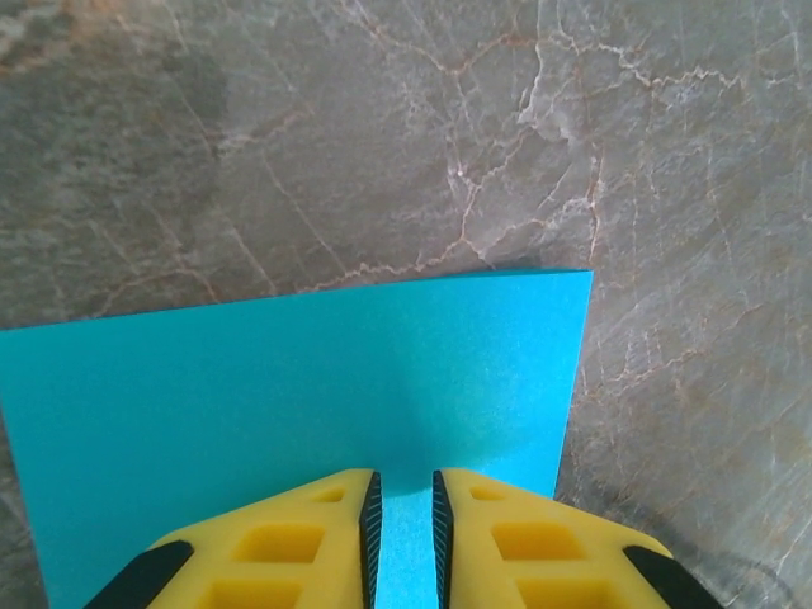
* **Euclidean distance to the paper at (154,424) from fingertips:** 4.7 centimetres
